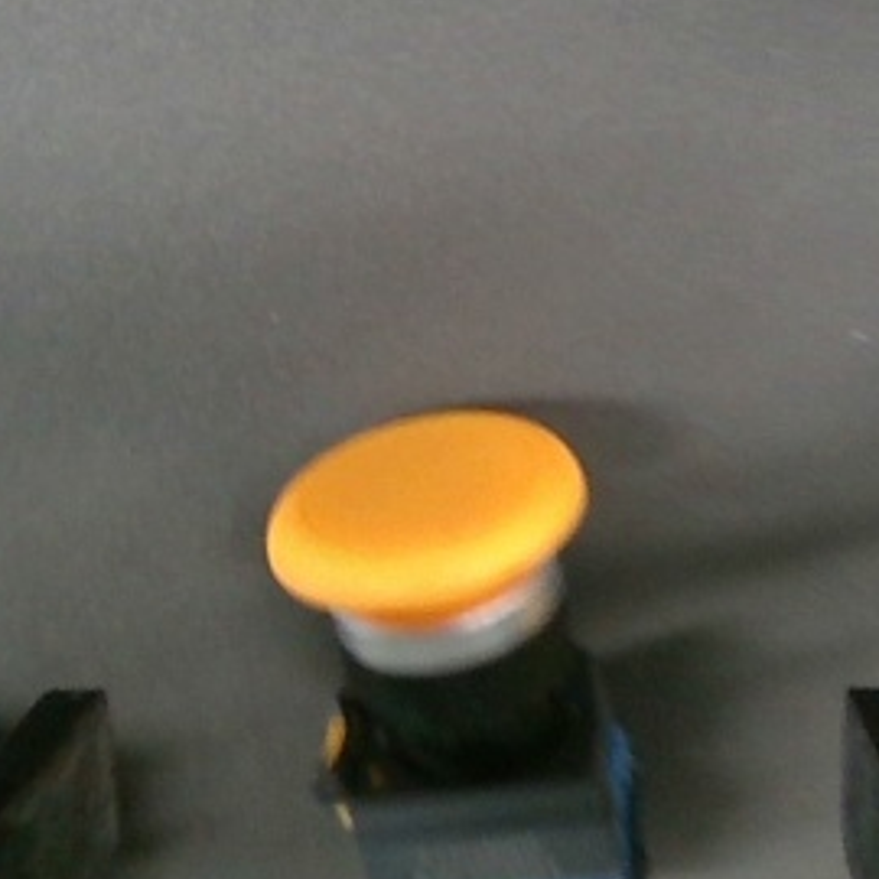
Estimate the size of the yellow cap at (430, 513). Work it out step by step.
Physical size: about 3.9 cm
Edge pixels: (284, 586), (564, 447)
Apparent size = sqrt((564 - 284)^2 + (586 - 447)^2) = 313 px
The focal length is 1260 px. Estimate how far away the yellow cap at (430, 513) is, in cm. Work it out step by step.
Distance = focal length * physical size / apparent size = 1260 * 3.9 / 313 = 15.7 cm
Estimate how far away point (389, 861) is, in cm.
16.1
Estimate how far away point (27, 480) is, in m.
0.176
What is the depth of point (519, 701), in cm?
15.7
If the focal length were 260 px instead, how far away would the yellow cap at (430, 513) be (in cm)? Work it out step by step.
Distance = focal length * physical size / apparent size = 260 * 3.9 / 313 = 3.2 cm
